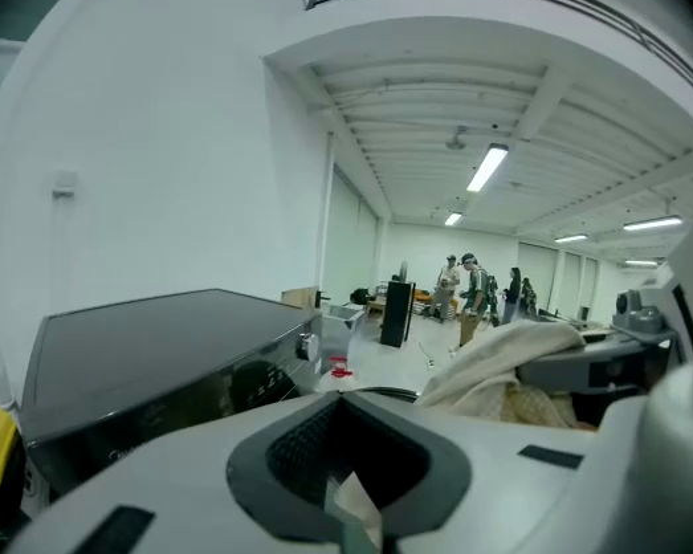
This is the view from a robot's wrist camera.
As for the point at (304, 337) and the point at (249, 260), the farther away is the point at (249, 260).
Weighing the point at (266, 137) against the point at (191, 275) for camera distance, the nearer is the point at (191, 275).
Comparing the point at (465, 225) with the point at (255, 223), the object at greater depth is the point at (465, 225).
